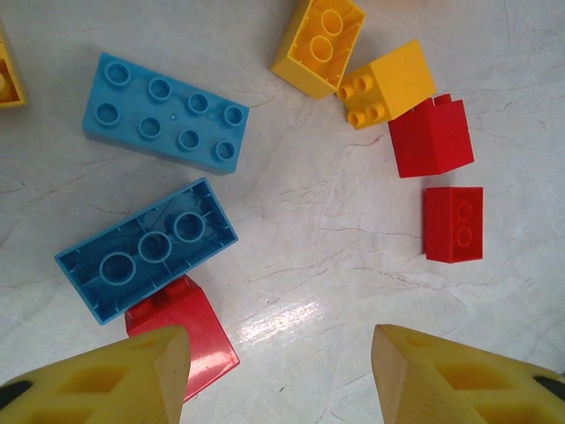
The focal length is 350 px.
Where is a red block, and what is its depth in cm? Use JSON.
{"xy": [430, 137], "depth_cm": 19.6}
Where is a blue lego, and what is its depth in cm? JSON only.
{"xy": [118, 267], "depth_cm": 13.8}
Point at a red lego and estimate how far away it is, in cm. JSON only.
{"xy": [452, 208], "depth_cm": 21.4}
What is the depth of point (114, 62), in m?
0.132
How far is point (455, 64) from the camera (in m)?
0.247
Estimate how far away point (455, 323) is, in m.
0.252
